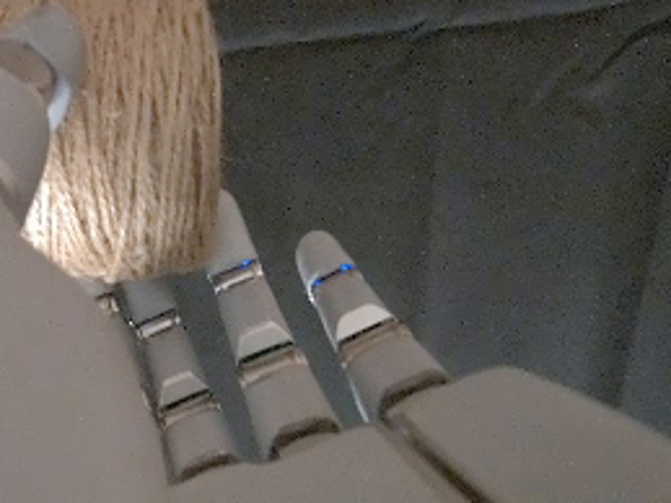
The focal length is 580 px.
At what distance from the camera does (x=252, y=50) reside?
0.425 meters

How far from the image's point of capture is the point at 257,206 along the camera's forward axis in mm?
415

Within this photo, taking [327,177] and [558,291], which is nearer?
[558,291]

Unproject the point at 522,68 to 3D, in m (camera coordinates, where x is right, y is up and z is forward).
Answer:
(0.091, 0.088, 0.379)

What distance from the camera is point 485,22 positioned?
387 millimetres

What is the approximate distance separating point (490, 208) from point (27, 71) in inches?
12.20

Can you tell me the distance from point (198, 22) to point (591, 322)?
0.932 feet

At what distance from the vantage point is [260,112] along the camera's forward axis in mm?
420

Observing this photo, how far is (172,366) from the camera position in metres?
0.126

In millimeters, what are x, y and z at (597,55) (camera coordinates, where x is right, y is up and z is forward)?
(122, 88, 371)

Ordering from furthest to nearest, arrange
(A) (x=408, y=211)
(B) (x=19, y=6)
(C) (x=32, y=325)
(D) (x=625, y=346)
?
(A) (x=408, y=211) → (D) (x=625, y=346) → (B) (x=19, y=6) → (C) (x=32, y=325)

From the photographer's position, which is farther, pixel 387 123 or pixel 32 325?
pixel 387 123

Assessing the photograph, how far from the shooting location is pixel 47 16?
0.110m

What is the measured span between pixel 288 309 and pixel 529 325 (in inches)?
5.27

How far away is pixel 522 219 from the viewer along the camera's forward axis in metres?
0.368

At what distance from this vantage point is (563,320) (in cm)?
35.7

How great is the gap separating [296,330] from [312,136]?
118 millimetres
